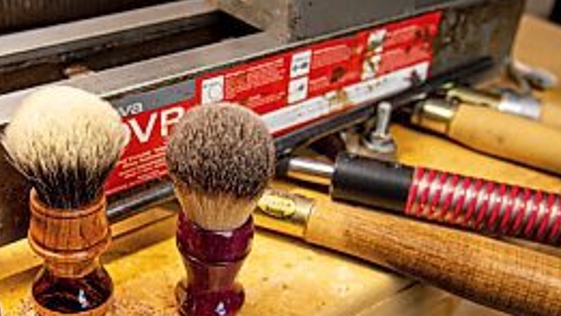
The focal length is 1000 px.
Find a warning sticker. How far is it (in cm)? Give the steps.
Location: (282, 91)
Endpoints: (110, 177), (433, 39)
Size in the image = √((433 - 110)² + (177 - 39)²) = 351 px
True size ≈ 21.8 cm
Depth = focal length · true size / size in the image = 1000 · 21.8 / 351 = 62.1 cm
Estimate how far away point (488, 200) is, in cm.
56.3
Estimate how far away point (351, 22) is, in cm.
62.9
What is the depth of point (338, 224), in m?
0.56
